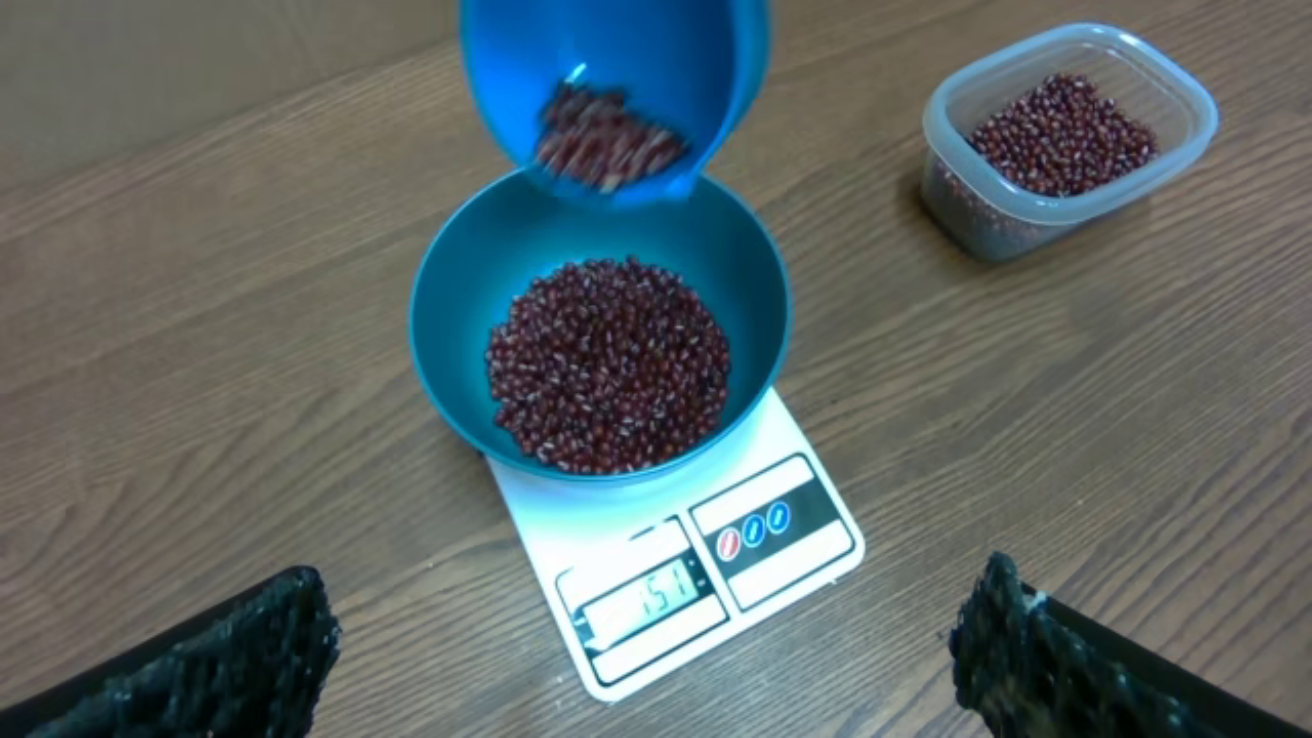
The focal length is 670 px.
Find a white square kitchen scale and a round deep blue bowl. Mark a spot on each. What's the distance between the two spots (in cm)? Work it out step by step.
White square kitchen scale: pixel (671, 556), depth ≈ 32.6 cm
Round deep blue bowl: pixel (517, 232), depth ≈ 34.6 cm
Offset across the image ≈ 18.1 cm
Depth offset = 34.6 - 32.6 = 2.0 cm
Total distance = √(offset across the image² + depth offset²) = √(18.1² + 2.0²) = 18.2 cm
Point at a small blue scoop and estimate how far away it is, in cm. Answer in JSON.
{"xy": [677, 52], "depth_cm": 19.5}
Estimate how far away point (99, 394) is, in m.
0.388
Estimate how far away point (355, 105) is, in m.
0.492
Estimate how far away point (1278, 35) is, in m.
0.521
